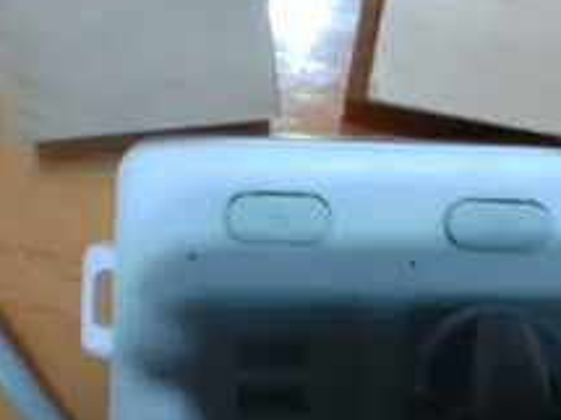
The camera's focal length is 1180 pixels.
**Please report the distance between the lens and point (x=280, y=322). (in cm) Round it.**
23 centimeters

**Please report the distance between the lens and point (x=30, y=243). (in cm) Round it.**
25 centimeters

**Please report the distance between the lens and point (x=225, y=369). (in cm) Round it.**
23 centimeters

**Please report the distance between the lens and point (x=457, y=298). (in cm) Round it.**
22 centimeters

